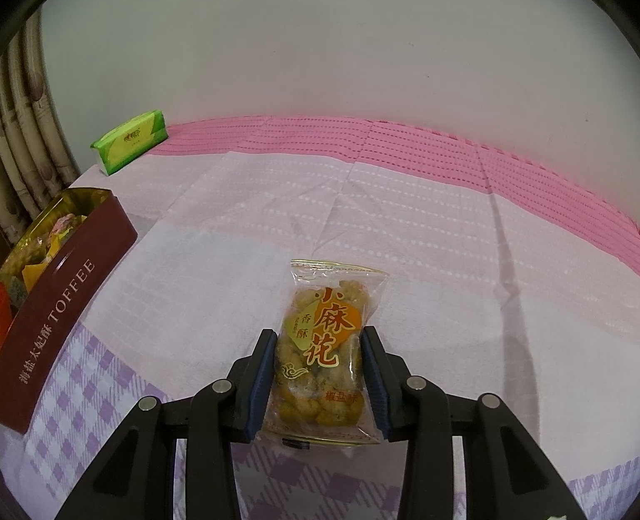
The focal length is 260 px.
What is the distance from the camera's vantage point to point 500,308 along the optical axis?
129mm

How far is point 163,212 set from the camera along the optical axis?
8.16 inches

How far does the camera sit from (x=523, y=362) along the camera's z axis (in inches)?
4.10

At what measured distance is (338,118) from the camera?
334 millimetres

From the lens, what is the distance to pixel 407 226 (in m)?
0.179

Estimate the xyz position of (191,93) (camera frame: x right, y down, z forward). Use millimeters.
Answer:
(-242, -320, 369)

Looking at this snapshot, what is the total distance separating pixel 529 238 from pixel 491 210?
0.044 meters

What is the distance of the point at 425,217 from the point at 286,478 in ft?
0.627

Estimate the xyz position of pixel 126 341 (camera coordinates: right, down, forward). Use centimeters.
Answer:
(-12.0, 4.9, 12.0)

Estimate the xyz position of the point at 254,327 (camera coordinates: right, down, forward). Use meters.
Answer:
(-0.034, 0.035, 0.129)

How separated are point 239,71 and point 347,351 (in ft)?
1.440

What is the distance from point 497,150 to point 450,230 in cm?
23.5

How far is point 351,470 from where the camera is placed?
0.267 feet

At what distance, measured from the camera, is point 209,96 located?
0.370 m

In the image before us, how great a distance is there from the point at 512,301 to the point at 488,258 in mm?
37

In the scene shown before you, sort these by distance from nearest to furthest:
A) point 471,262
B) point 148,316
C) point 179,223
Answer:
1. point 148,316
2. point 471,262
3. point 179,223

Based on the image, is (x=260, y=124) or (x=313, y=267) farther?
(x=260, y=124)

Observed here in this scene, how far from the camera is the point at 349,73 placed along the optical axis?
29.3 cm

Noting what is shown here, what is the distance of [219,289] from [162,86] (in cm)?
50.2

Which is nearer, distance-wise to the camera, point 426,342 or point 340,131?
point 426,342

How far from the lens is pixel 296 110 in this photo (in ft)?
1.175

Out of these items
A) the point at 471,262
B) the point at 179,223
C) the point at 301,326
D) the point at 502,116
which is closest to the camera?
the point at 301,326

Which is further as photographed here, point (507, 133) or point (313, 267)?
point (507, 133)
